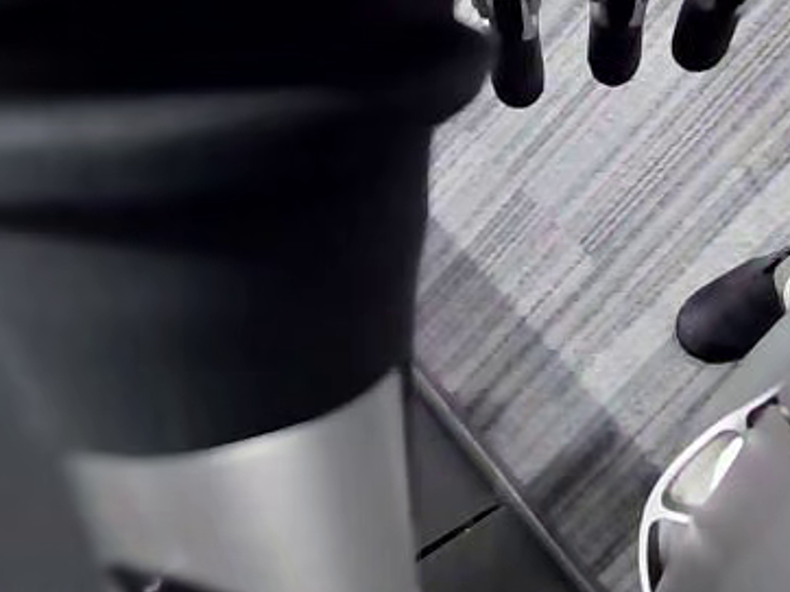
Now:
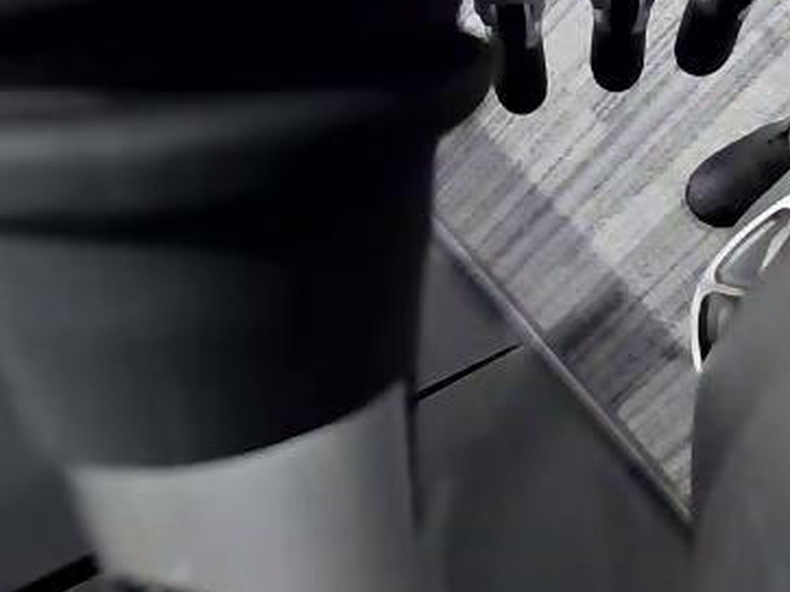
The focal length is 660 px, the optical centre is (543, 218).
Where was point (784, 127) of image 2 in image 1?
[769, 263]
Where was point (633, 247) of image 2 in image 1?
[624, 383]
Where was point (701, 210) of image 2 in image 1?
[691, 345]
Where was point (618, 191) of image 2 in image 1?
[607, 324]
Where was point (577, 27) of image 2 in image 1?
[564, 164]
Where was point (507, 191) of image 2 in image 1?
[495, 323]
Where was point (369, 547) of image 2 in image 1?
on the gripper
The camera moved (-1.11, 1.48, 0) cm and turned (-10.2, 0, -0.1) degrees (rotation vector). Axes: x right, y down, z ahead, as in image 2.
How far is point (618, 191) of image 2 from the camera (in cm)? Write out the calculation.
Match in image 1: (607, 324)
Lens distortion: small
Corrected for the turn = (607, 324) rotated by (10.2, 0, 0.1) degrees = (606, 206)
Parallax in y = 206 - 191 = 15 px
Pixels from centre = 206 - 218 = -12 px
Depth = (focal length × move down - pixels from centre × move ahead) / parallax = (660 × 1.48 - (-12) × 0) / 15 = (976.8 - 0) / 15 = 976.8 / 15 = 65.1 cm
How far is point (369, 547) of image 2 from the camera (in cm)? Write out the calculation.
Match in image 1: it moves with the camera, so can't triangulate
Depth ≈ 7.0 cm
